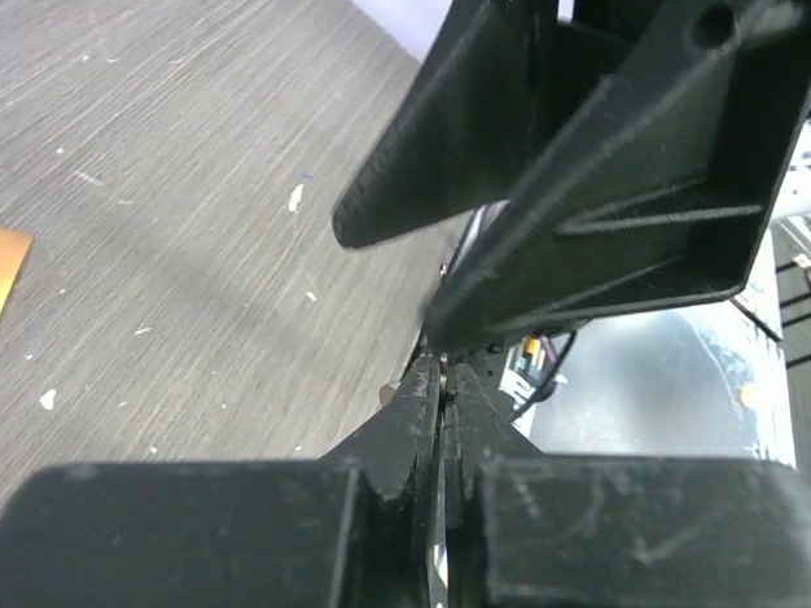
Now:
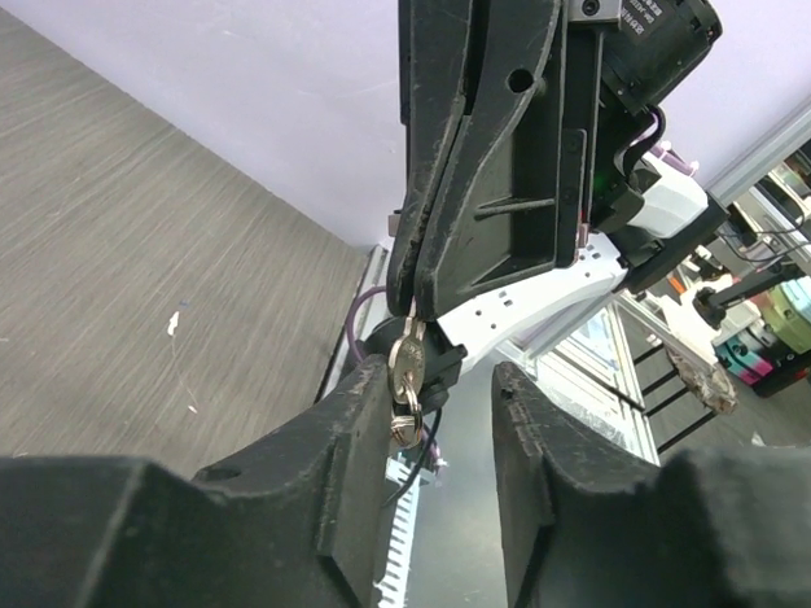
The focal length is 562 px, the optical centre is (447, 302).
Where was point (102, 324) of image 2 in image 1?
[224, 193]
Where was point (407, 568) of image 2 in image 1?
hidden
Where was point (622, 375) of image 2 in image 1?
[763, 298]
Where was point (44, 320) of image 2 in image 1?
[167, 184]
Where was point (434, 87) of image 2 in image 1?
moved
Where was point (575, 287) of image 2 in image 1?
hidden
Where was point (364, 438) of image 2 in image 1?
on the gripper
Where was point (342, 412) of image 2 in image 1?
on the gripper
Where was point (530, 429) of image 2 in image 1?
on the gripper
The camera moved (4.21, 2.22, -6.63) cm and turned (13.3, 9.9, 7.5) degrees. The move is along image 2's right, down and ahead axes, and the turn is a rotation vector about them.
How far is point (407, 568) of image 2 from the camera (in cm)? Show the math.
Match in image 1: hidden, so can't triangulate
Estimated depth ≈ 50.5 cm
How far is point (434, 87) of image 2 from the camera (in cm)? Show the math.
Match in image 1: it moved, so can't triangulate
Estimated depth ≈ 17.6 cm
